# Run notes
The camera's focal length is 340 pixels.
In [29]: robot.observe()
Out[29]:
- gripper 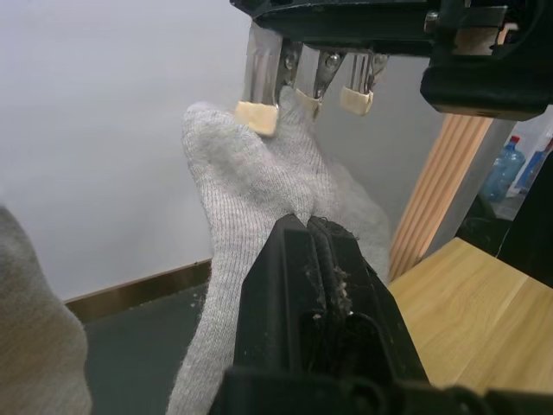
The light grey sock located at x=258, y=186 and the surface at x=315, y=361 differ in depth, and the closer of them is the surface at x=315, y=361.
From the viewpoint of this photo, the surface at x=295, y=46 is 11.7 cm away.
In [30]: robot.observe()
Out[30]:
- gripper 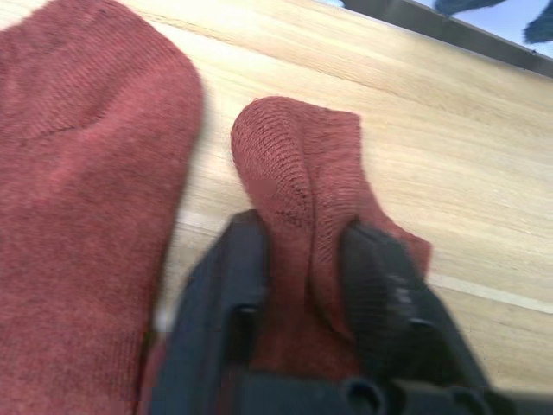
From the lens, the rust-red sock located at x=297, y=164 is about 9.4 cm away.
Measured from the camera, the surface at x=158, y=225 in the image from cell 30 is 9.0 cm away.
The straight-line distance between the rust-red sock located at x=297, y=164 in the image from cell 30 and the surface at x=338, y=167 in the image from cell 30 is 1.4 cm.
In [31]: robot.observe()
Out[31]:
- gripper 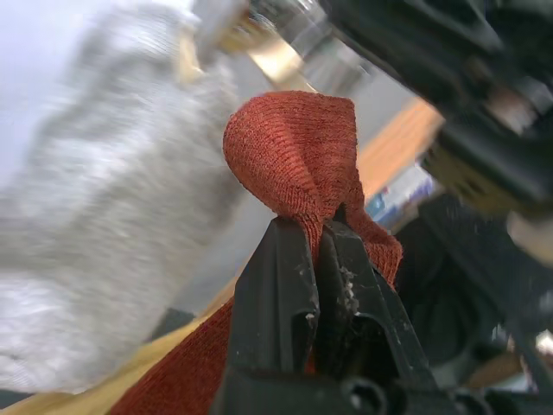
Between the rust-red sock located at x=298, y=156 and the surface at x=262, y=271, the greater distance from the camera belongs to the rust-red sock located at x=298, y=156.
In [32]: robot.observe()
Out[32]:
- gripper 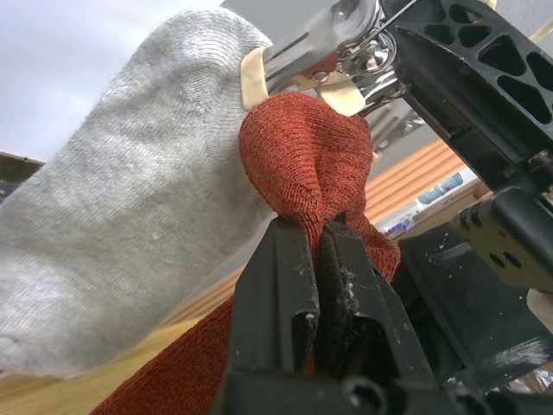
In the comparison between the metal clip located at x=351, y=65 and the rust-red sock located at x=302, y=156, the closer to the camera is the rust-red sock.
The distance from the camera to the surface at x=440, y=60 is 10.6 cm.
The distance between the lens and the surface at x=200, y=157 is 12.3 cm.
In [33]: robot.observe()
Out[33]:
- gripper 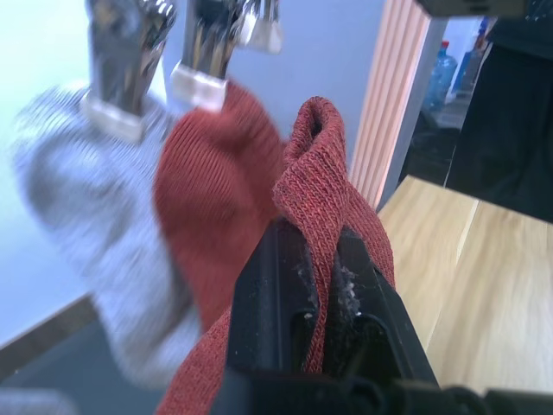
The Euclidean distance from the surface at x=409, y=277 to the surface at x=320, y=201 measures 33.1 cm.
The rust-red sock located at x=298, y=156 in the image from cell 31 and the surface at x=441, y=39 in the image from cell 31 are 4.9 cm apart.
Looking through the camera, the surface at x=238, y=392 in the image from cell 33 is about 5.0 cm away.
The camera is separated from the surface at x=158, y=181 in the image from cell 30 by 9.1 cm.
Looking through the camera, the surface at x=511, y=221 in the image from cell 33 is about 41.4 cm away.
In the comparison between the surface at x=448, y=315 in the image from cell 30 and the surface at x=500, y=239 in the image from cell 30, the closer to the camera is the surface at x=448, y=315 in the image from cell 30.
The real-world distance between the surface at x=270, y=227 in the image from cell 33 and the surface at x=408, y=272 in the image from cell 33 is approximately 33.6 cm.
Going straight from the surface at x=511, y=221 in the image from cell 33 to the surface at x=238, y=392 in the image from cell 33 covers 46.7 cm.
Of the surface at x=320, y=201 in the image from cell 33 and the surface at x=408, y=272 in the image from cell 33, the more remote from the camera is the surface at x=408, y=272 in the image from cell 33.
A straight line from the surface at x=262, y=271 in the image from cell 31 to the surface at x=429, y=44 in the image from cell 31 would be 7.7 cm long.
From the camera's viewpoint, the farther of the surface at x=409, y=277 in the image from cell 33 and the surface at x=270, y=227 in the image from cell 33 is the surface at x=409, y=277 in the image from cell 33.
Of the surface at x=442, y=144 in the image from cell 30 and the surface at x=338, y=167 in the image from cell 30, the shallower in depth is the surface at x=338, y=167 in the image from cell 30.
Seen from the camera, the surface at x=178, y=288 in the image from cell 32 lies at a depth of 14.4 cm.
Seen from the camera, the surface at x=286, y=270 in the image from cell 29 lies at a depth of 6.9 cm.
